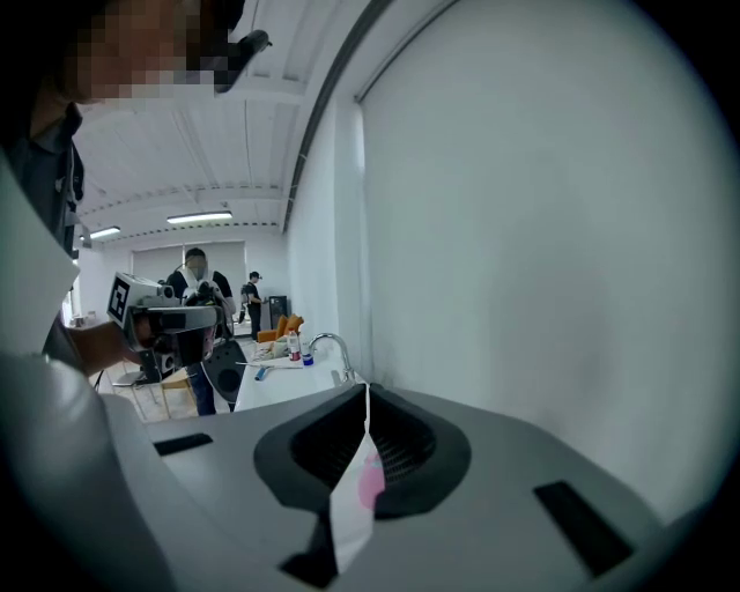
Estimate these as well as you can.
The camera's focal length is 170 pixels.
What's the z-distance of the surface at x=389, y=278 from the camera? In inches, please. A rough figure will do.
30 inches.
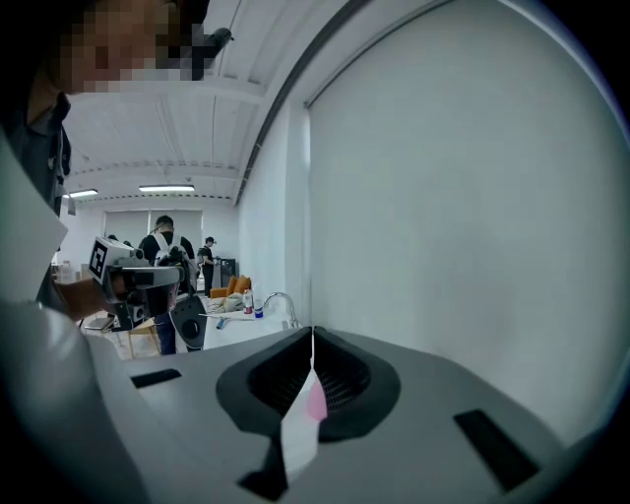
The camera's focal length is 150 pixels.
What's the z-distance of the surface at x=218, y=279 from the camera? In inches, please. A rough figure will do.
128 inches.
